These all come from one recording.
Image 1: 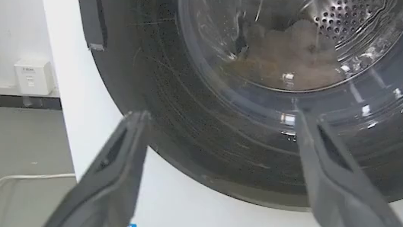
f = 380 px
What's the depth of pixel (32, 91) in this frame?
1149 mm
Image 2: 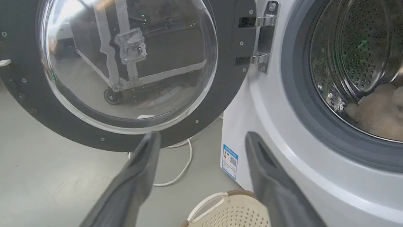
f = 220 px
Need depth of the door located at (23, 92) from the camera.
361 mm
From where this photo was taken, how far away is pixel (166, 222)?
607 mm
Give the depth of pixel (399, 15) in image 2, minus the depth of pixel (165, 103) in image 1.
110 mm
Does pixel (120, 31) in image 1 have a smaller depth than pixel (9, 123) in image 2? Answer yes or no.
yes
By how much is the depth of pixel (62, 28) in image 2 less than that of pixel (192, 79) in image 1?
149 mm
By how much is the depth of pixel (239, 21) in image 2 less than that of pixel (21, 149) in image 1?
607 mm
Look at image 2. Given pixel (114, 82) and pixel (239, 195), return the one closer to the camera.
pixel (114, 82)
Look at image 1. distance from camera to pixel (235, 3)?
440 mm
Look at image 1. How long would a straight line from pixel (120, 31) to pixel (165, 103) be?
97 mm
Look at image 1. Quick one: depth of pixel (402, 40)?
430 mm
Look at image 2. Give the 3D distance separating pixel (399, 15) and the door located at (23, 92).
868 mm
